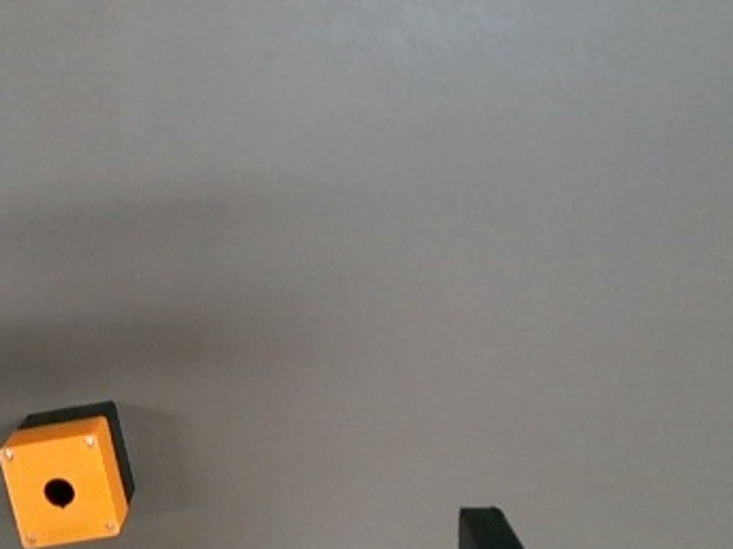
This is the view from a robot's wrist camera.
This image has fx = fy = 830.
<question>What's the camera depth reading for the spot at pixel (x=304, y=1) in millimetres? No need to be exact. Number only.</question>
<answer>567</answer>
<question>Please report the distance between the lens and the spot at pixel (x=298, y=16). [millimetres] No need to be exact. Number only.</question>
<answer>569</answer>
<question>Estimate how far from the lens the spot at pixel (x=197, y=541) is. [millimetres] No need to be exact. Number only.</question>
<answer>657</answer>
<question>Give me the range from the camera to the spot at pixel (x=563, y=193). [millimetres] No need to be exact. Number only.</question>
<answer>614</answer>
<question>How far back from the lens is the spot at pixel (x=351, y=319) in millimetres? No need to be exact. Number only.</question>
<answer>624</answer>
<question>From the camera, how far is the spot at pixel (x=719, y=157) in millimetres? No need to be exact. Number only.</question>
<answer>617</answer>
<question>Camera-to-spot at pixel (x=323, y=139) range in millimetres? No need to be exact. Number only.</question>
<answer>591</answer>
